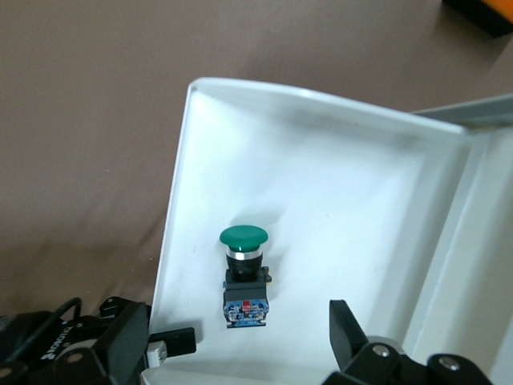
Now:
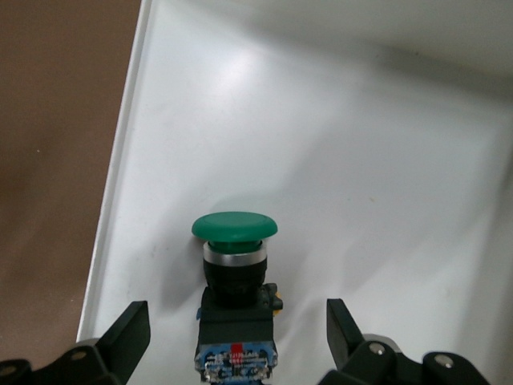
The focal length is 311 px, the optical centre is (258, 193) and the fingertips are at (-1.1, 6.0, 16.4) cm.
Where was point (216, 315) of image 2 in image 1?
[234, 285]
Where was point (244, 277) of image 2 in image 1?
[249, 265]
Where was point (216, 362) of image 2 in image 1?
[234, 310]
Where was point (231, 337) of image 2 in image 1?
[242, 297]
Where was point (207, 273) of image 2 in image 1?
[228, 262]
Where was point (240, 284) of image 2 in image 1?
[247, 268]
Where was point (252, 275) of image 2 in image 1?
[254, 263]
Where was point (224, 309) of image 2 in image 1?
[238, 282]
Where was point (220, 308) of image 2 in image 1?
[236, 281]
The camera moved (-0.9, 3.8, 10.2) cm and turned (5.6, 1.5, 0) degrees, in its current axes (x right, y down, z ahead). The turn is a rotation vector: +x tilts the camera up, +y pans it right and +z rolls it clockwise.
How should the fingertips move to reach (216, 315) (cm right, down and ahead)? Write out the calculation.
Same point in image 1: (234, 285)
Lens distortion: small
Without the rotation = (234, 285) rotated by (-5.6, -1.5, 0) degrees = (225, 319)
Shift in x = 225 - 216 = 9 px, too small to triangulate
Estimated depth: about 15.7 cm
Right of the camera = (x - centre x) * depth / focal length = (216 - 258) * 15.7 / 311 = -2.1 cm
Down from the camera = (y - centre y) * depth / focal length = (315 - 193) * 15.7 / 311 = 6.2 cm
From the fingertips = (right, down, depth) - fingertips = (-2.1, 6.2, 15.7) - (-1.1, 6.0, 16.4) = (-1.0, 0.2, -0.7) cm
Between the fingers? yes
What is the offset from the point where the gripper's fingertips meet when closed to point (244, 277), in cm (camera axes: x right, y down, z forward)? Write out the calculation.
Same point in image 1: (249, 265)
Lens distortion: small, but there's too little parallax to triangulate reliably
Estimated depth: about 16.3 cm
Right of the camera = (x - centre x) * depth / focal length = (244 - 258) * 16.3 / 311 = -0.7 cm
Down from the camera = (y - centre y) * depth / focal length = (277 - 193) * 16.3 / 311 = 4.4 cm
From the fingertips = (right, down, depth) - fingertips = (-0.7, 4.4, 16.3) - (-1.1, 6.0, 16.4) = (0.4, -1.6, -0.1) cm
Between the fingers? maybe
